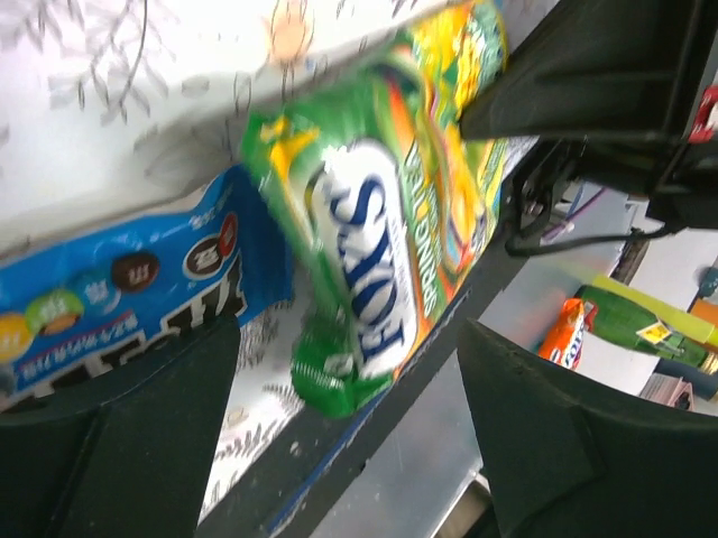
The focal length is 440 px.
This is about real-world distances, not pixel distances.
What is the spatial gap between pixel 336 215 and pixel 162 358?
0.177 ft

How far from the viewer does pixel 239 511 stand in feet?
0.723

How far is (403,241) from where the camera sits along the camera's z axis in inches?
5.42

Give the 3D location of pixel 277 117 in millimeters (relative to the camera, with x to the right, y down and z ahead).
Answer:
(-17, -37, 103)

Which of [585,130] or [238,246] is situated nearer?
[238,246]

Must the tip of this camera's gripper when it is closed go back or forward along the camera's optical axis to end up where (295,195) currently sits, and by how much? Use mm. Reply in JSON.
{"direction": "back", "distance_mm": 43}

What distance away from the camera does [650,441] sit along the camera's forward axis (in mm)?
53

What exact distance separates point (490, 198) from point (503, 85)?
0.195 feet

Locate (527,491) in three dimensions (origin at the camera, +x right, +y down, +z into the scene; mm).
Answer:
(37, 45, 90)

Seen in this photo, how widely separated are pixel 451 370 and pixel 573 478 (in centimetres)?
30.8

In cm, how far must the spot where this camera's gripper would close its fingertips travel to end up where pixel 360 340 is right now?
0.8

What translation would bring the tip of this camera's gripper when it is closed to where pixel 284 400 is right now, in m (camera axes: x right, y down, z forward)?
(-0.030, 0.042, 0.058)

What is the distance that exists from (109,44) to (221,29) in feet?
0.094

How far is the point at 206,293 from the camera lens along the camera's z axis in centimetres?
12.7

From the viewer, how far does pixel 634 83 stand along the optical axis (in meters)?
0.177

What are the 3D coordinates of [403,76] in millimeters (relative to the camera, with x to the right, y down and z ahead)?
(16, -60, 134)

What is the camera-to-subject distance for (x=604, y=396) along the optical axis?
0.266ft

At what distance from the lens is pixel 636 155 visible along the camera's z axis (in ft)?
1.002

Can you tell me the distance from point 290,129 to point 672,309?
72.8cm

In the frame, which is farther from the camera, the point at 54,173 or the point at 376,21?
the point at 376,21

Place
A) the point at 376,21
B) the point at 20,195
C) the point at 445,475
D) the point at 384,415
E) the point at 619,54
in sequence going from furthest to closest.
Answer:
the point at 445,475 > the point at 384,415 > the point at 619,54 > the point at 376,21 > the point at 20,195

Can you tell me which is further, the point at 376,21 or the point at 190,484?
the point at 376,21

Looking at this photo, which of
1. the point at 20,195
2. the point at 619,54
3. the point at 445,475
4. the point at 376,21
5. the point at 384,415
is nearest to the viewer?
the point at 20,195

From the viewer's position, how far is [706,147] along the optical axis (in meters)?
0.268

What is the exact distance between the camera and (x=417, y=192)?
140 mm

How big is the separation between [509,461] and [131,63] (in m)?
0.127

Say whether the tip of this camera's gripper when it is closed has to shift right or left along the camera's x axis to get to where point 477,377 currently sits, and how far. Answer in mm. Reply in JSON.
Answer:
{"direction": "right", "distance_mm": 38}
